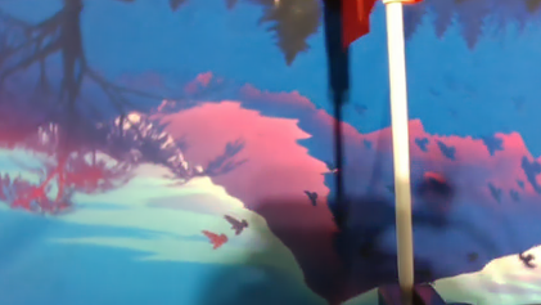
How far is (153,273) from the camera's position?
1.469ft

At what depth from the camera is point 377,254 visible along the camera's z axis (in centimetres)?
44.3

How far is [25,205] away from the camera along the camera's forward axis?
1.458ft

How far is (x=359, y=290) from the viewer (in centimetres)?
44.6

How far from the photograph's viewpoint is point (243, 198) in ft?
1.442

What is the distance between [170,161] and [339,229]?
0.451 feet

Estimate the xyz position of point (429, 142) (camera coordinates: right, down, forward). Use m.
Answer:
(0.120, -0.008, 0.431)

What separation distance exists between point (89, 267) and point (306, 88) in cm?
21.1

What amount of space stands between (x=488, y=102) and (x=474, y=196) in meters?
0.072

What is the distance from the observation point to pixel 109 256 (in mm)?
447

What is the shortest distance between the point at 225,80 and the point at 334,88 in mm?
80

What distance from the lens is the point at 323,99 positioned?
42.9 centimetres

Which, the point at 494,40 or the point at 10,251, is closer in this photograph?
the point at 494,40

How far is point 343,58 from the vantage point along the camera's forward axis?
1.394 feet

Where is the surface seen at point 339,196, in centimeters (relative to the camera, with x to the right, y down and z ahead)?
(5.3, 3.3, 43.7)

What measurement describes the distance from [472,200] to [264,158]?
6.40 inches

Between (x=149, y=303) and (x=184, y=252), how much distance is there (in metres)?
0.048

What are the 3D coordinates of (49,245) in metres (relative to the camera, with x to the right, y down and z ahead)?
(-0.164, 0.069, 0.447)

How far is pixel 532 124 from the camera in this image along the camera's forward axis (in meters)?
0.428
